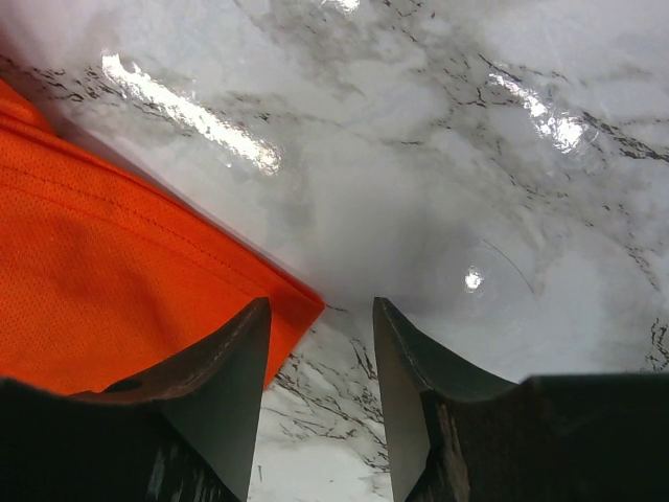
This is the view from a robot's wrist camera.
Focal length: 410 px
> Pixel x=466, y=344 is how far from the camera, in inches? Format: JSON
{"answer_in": 6.0}
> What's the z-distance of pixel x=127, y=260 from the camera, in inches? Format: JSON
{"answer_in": 6.1}
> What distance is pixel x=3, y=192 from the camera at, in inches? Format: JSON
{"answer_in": 5.3}
